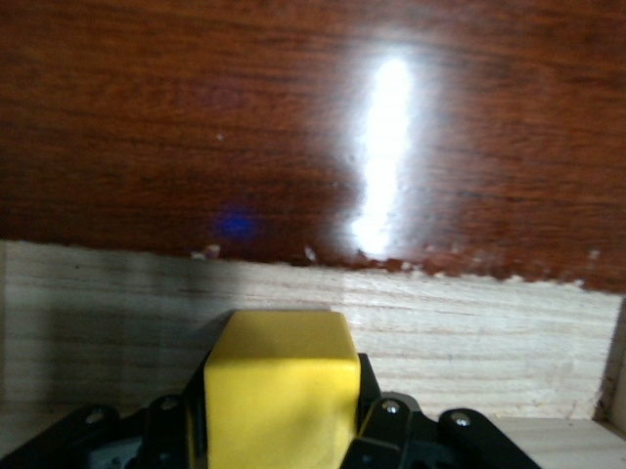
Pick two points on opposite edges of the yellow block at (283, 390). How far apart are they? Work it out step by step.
Physical size ~ 4.8 cm
Edges: (205, 390), (358, 390)
Size in the image = 358 - 205 = 153 px
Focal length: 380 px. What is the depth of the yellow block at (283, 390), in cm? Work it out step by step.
Distance = focal length * physical size / size in the image = 380 * 4.8 / 153 = 11.9 cm
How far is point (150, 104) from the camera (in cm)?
7.6
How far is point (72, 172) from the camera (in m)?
0.08
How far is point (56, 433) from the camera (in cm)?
10.1
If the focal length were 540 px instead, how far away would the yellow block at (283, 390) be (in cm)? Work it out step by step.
Distance = focal length * physical size / size in the image = 540 * 4.8 / 153 = 16.9 cm
